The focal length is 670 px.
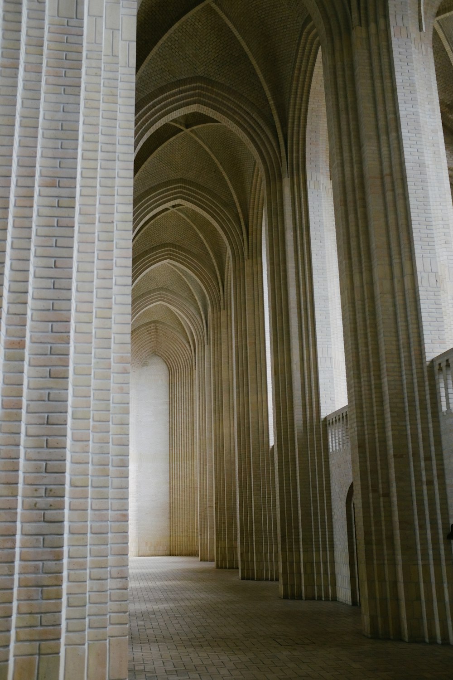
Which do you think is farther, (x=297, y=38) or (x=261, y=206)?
(x=261, y=206)

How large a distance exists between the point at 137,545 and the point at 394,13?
2920 centimetres

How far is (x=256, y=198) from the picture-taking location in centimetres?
1961

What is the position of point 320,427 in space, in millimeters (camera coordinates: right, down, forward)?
(1870, 1735, 13234)

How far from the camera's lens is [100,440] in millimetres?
4180

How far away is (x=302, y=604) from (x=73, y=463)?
9.18 meters

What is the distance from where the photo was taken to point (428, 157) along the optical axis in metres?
9.36

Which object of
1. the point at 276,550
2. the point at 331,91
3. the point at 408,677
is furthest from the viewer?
the point at 276,550

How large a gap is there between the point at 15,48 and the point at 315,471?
10.3 metres

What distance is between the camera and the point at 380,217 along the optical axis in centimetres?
930

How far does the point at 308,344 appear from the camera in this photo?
13.8 meters

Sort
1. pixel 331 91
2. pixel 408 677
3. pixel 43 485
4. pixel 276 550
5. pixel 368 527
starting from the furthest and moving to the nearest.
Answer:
pixel 276 550 > pixel 331 91 > pixel 368 527 > pixel 408 677 > pixel 43 485

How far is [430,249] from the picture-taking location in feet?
29.1

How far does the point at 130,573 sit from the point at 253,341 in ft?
28.5

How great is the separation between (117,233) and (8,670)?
2.70m

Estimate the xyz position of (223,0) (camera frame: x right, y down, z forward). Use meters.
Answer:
(-0.07, -7.53, 14.84)

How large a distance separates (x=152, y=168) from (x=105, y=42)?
53.4 ft

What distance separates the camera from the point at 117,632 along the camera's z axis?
3.94m

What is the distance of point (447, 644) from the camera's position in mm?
7801

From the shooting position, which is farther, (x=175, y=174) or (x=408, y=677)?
(x=175, y=174)

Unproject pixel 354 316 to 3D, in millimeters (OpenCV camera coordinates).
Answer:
(1796, -335, 9414)

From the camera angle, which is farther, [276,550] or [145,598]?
[276,550]

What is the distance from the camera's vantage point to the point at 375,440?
8.88 metres
